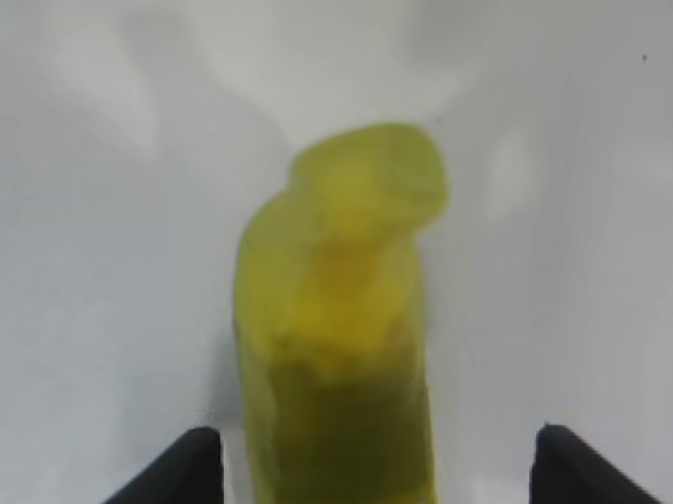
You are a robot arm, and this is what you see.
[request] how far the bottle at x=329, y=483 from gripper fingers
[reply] 13mm
